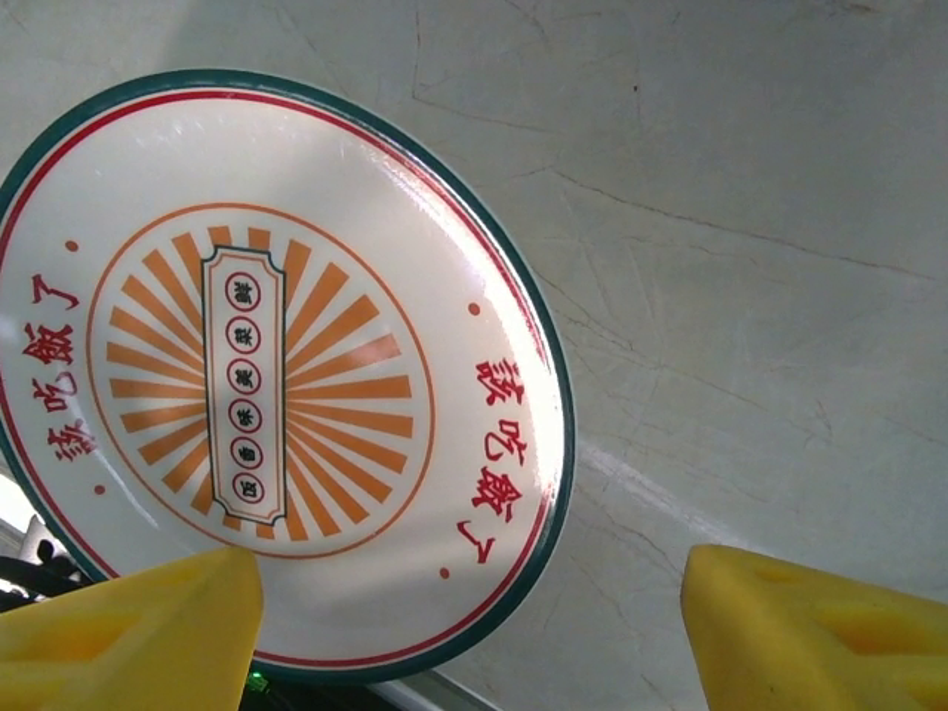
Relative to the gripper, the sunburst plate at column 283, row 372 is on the left.
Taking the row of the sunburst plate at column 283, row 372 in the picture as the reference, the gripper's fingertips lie below it.
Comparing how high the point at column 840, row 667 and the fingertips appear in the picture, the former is lower.
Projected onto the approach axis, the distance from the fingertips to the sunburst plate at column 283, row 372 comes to 8.1 centimeters.
